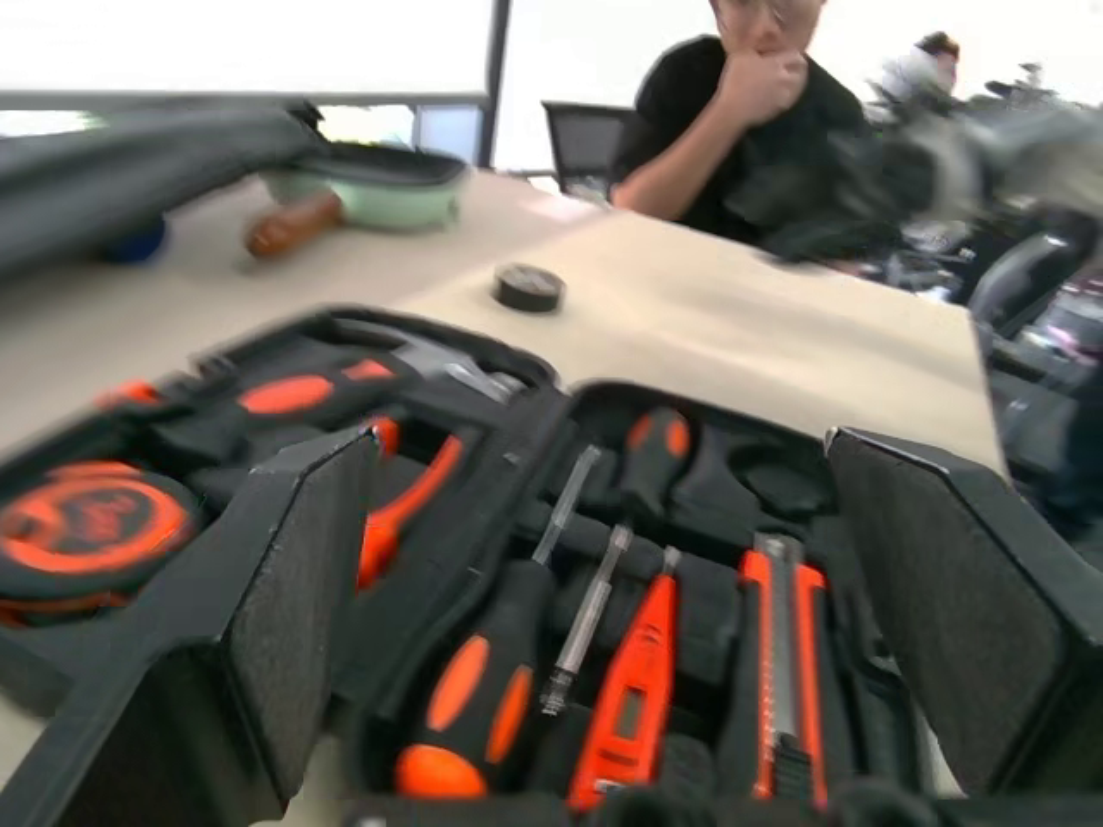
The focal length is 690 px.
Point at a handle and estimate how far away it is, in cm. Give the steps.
Location: (304, 219)
Opposite edges: (284, 206), (304, 244)
Apparent span = sqrt((304 - 284)^2 + (244 - 206)^2) = 43 px
Actual span ≈ 3.0 cm
Depth = focal length * actual span / apparent span = 690 * 3.0 / 43 = 48.1 cm
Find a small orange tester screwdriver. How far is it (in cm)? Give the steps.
Location: (633, 702)
Opposite edges: (607, 674), (671, 694)
Apparent span = sqrt((671 - 607)^2 + (694 - 674)^2) = 67 px
Actual span ≈ 1.9 cm
Depth = focal length * actual span / apparent span = 690 * 1.9 / 67 = 19.6 cm
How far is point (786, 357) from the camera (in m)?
0.496
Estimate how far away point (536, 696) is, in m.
0.191
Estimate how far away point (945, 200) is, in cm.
33.9
